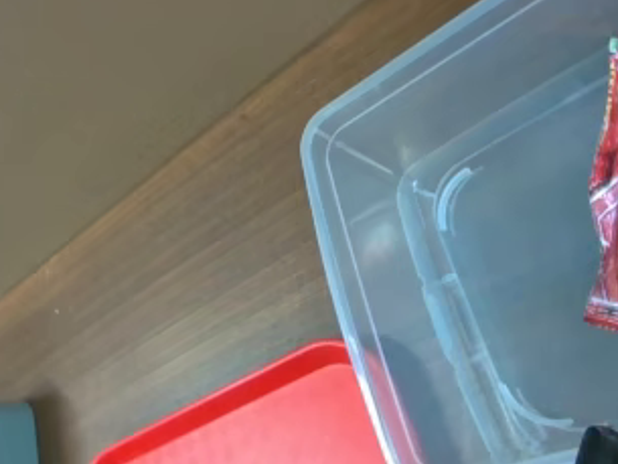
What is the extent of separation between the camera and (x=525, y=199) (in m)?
0.362

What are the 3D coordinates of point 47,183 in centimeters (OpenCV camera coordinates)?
(-21.9, -4.1, 53.5)

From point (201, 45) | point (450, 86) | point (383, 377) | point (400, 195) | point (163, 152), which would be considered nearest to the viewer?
point (383, 377)

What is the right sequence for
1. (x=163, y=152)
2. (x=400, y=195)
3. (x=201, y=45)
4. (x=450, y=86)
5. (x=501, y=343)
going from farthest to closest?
1. (x=163, y=152)
2. (x=201, y=45)
3. (x=400, y=195)
4. (x=501, y=343)
5. (x=450, y=86)

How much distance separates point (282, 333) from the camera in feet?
1.462

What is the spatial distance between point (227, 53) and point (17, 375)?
0.389m

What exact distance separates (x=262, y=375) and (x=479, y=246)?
16.1cm

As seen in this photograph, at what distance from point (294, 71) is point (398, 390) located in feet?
0.919

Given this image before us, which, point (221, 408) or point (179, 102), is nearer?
point (221, 408)

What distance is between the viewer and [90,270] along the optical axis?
1.936 feet

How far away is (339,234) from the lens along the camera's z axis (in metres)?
0.312

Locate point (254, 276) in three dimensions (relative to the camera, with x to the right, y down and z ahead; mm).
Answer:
(-40, 32, 471)

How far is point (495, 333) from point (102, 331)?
346 mm

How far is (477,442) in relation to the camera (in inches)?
12.94

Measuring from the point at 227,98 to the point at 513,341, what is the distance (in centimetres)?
28.2

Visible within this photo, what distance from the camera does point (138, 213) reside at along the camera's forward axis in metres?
0.566

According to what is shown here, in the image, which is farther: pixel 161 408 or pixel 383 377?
pixel 161 408

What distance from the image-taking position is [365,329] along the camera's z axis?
292 millimetres

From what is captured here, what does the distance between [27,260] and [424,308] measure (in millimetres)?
427

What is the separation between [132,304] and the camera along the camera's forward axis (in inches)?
21.42

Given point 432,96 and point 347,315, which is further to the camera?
point 432,96

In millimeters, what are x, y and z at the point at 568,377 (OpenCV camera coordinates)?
(126, 71, 333)

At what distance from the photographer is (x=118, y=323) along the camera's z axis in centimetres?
55.1
